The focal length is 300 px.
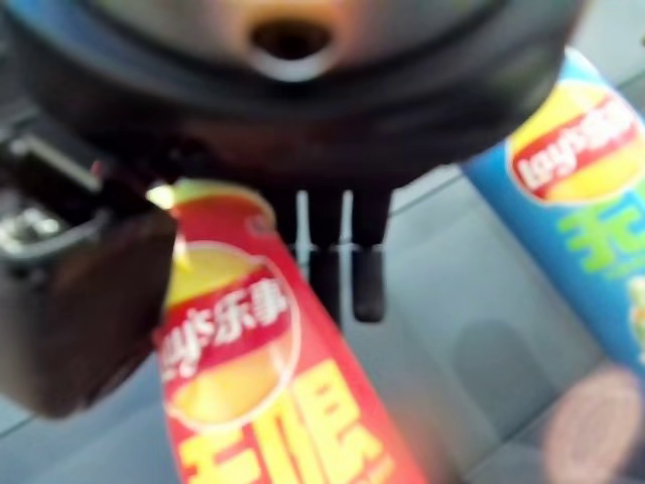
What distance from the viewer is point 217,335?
8.2cm

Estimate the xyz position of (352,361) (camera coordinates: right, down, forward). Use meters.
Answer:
(0.009, 0.032, 0.088)

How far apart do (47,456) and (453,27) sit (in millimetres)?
358

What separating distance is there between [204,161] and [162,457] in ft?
0.861

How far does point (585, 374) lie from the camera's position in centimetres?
25.8

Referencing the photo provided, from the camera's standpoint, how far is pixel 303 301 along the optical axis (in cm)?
8.5

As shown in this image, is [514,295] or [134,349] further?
[514,295]

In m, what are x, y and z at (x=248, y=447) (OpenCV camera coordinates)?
(-0.017, 0.047, 0.073)

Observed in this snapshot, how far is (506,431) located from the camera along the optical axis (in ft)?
0.791

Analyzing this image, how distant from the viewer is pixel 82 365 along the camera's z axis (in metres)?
0.073

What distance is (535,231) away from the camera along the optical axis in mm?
126

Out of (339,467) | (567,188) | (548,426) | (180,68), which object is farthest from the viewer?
(548,426)

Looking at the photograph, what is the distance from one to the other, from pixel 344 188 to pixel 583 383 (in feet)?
0.998

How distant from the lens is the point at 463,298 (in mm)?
280

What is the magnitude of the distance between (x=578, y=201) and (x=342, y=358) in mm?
107

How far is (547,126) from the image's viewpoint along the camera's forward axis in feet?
0.372

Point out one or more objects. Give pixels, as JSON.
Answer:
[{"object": "red crisp can", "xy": [263, 383]}, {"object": "blue can", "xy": [595, 193]}]

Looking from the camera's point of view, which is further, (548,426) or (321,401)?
(548,426)
